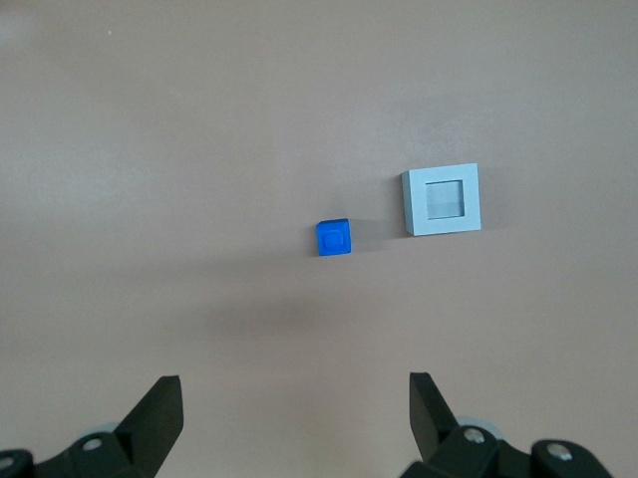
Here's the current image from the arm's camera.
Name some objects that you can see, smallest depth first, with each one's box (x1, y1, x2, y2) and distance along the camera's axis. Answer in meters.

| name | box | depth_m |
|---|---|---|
| light blue square block | [402, 163, 481, 236] | 0.532 |
| blue cube | [316, 218, 351, 256] | 0.536 |

